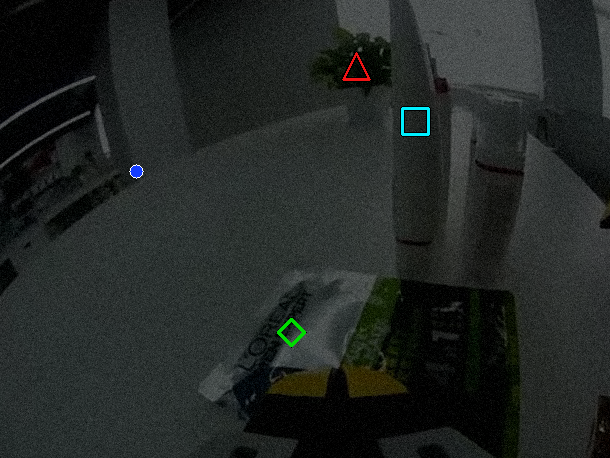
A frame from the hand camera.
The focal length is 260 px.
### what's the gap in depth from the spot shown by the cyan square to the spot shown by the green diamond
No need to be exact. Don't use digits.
three centimetres

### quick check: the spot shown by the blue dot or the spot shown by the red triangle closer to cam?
the spot shown by the red triangle

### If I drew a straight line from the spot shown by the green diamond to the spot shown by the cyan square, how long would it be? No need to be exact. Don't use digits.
thirteen centimetres

